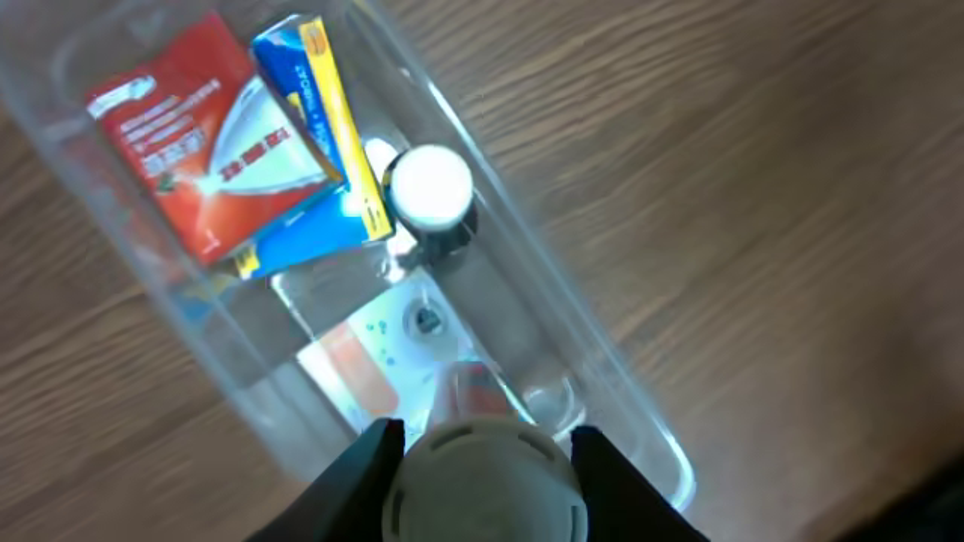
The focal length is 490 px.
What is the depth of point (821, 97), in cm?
31.4
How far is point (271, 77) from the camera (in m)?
0.240
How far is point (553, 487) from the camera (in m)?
0.071
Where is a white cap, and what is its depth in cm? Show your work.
Position in the image: (430, 188)
Endpoints: (431, 145), (431, 231)
Size in the image = 231 - 145 = 86 px
Real size ≈ 3.0 cm
Distance = focal length · real size / size in the image = 490 · 3.0 / 86 = 17.1 cm
